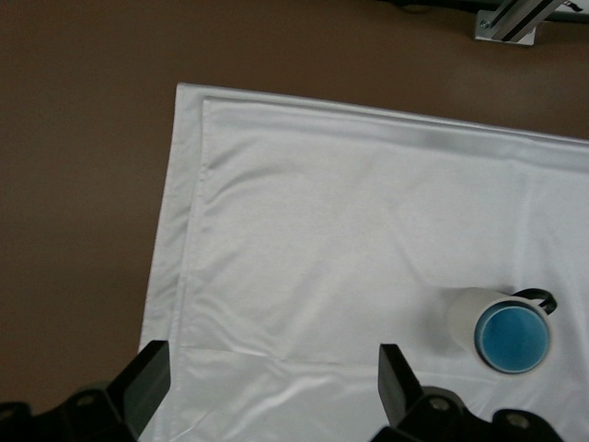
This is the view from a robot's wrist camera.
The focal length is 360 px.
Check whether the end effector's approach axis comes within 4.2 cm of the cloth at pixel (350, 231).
nope

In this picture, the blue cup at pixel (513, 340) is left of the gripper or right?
Right, I think.

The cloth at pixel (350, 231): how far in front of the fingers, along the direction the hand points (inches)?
Around 13.2 in forward.

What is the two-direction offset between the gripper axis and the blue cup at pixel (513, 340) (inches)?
Shift 10.3 in right and 3.7 in down.

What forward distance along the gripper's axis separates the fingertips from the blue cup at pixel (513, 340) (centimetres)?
Roughly 24.1 cm ahead of the tips.

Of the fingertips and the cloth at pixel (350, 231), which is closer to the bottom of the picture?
The fingertips are closer to the bottom edge than the cloth at pixel (350, 231).

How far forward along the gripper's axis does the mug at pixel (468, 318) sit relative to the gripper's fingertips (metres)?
Close to 0.262 m.

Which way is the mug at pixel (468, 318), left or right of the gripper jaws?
Right.

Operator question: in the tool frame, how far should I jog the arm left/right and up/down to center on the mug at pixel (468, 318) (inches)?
Go 8.6 in right and 2.9 in down.

